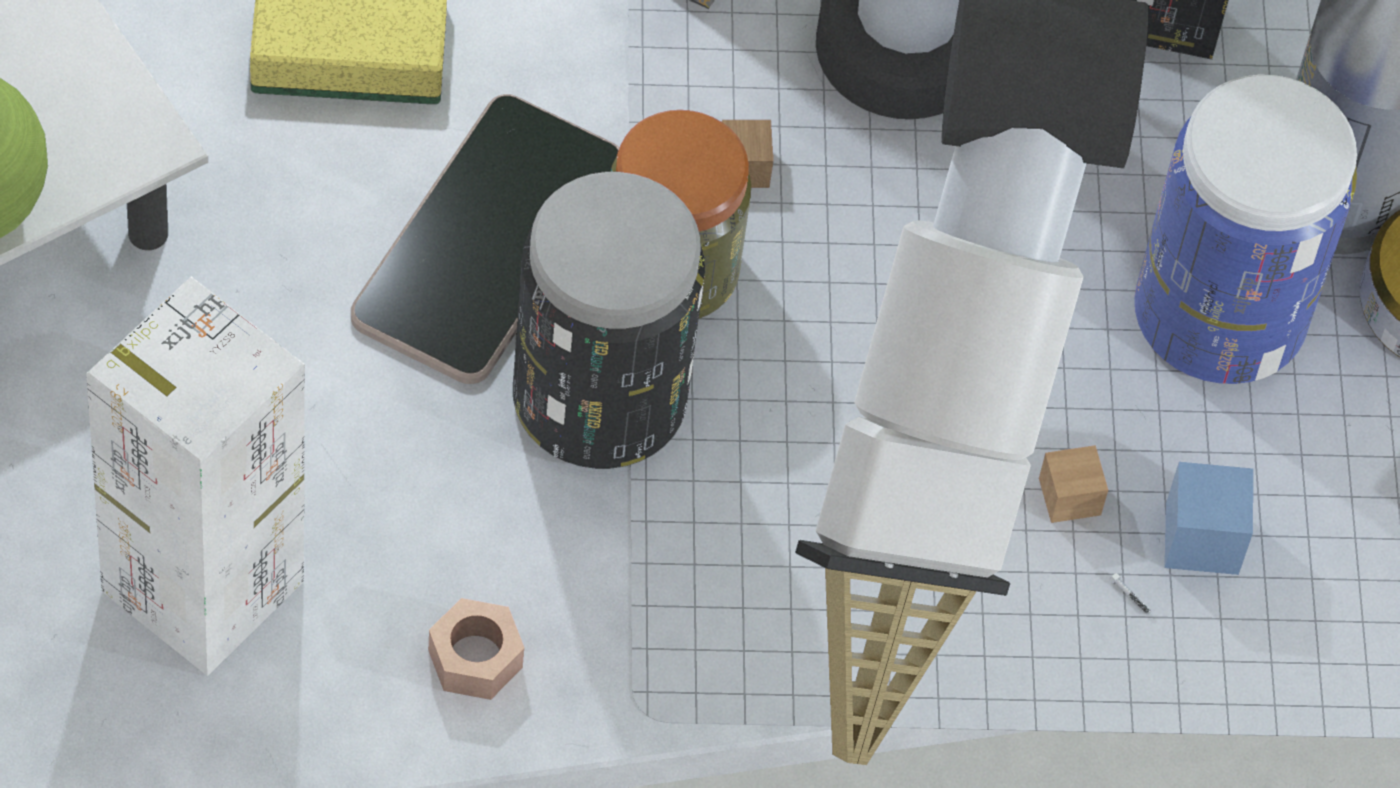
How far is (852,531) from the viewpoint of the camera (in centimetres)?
195.1

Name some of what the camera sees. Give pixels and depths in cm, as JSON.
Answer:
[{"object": "phone", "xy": [475, 240], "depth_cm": 240.2}, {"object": "nut", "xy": [484, 626], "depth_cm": 229.3}]

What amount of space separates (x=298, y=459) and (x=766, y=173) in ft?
1.09

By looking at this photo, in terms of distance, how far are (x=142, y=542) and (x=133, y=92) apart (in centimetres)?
23.6

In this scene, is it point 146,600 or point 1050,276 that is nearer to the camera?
point 1050,276

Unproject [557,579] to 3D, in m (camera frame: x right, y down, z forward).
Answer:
(-0.066, 0.086, 2.321)

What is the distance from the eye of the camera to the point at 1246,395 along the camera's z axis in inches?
94.37

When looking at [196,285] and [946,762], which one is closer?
[196,285]

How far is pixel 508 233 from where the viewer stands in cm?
240.5

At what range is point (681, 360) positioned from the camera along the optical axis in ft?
7.52

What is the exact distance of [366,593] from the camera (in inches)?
90.94

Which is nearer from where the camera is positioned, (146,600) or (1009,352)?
(1009,352)

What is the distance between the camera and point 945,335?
1938mm

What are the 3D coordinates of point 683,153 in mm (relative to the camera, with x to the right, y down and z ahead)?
(-8, -112, 2330)

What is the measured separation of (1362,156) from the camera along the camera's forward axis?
7.766 ft

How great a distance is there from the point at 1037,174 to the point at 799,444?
44.7cm

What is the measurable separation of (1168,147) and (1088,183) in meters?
0.05

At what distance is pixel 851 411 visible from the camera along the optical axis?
2377 millimetres
